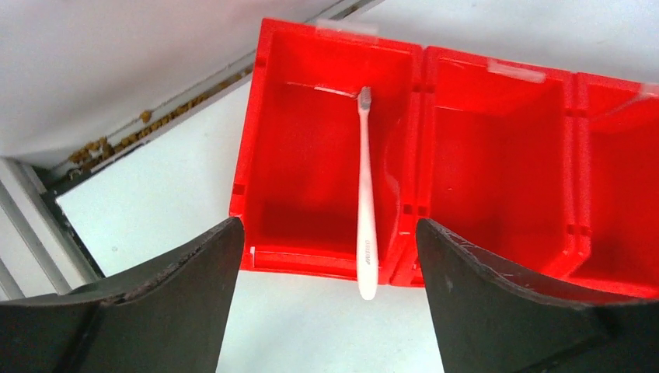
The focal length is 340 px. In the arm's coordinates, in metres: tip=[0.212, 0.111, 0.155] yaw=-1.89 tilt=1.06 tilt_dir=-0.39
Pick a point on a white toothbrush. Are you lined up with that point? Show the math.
White toothbrush: at (365, 194)
Where the gripper would land if lowered straight down: (312, 240)
Gap right in the image: about 0.039 m
Gap up in the image: about 0.034 m
Image right, in the arm's axes = (cos(yaw), sin(yaw)) = (cos(-1.89), sin(-1.89)) = (-0.314, -0.949)
Image up, in the arm's axes = (-sin(yaw), cos(yaw)) = (0.949, -0.314)
Move = gap right * image right + gap up * image up = 0.039 * (-0.314, -0.949) + 0.034 * (0.949, -0.314) = (0.020, -0.048) m
New position = tip + move = (0.212, 0.111) + (0.020, -0.048) = (0.232, 0.063) m
Length of the move = sqrt(0.020^2 + (-0.048)^2) = 0.052 m
Lined up (within 0.02 m)? 0.052 >= 0.02, so no
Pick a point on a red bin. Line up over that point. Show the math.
Red bin: at (326, 155)
Where the gripper would land if lowered straight down: (312, 240)
Gap right in the image: about 0.013 m
Gap up in the image: about 0.076 m
Image right, in the arm's axes = (cos(yaw), sin(yaw)) = (cos(-1.89), sin(-1.89)) = (-0.314, -0.949)
Image up, in the arm's axes = (-sin(yaw), cos(yaw)) = (0.949, -0.314)
Move = gap right * image right + gap up * image up = 0.013 * (-0.314, -0.949) + 0.076 * (0.949, -0.314) = (0.068, -0.036) m
New position = tip + move = (0.212, 0.111) + (0.068, -0.036) = (0.280, 0.075) m
Length of the move = sqrt(0.068^2 + (-0.036)^2) = 0.077 m
Already lined up (within 0.02 m)? 0.077 >= 0.02, so no
